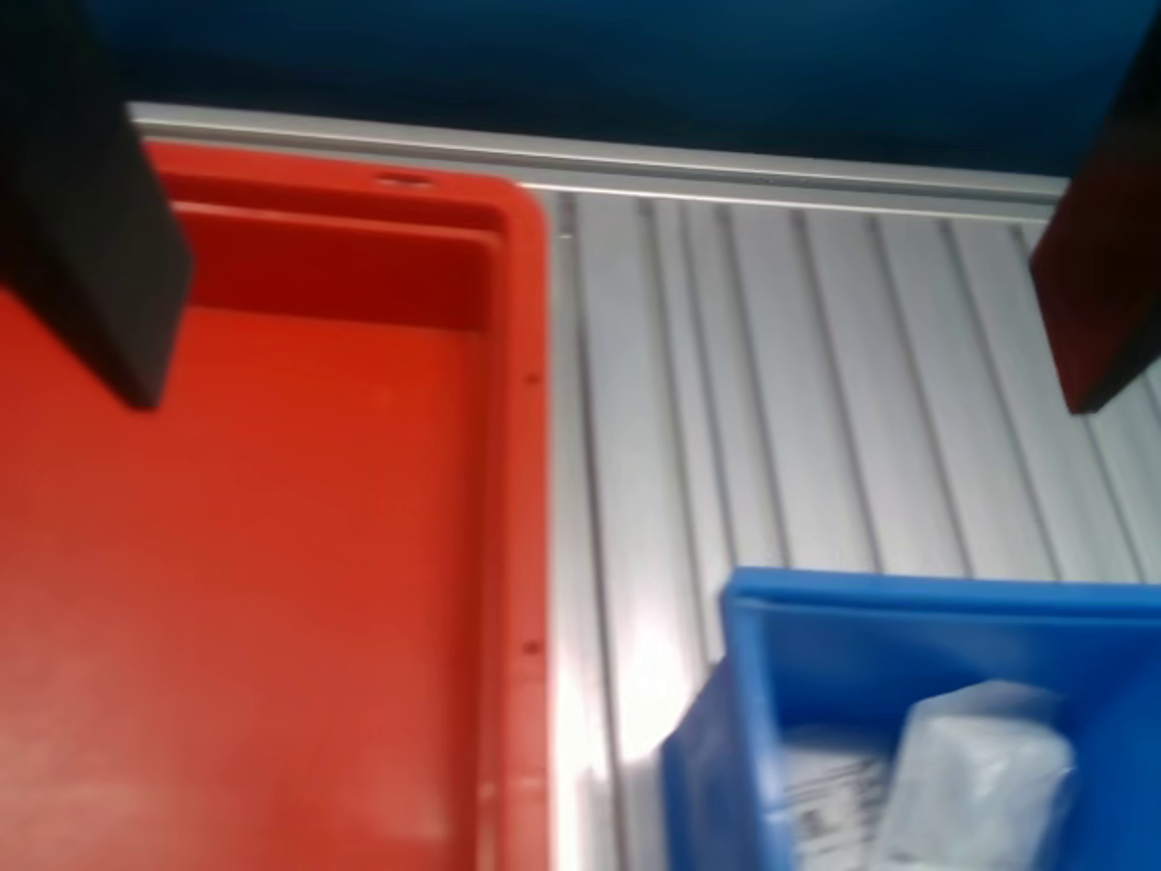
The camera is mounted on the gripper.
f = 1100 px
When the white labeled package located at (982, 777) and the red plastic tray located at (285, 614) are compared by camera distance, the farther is the red plastic tray.
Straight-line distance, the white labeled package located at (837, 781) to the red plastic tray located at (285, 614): 208 mm.
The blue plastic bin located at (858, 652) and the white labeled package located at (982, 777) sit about 60 mm from each other.
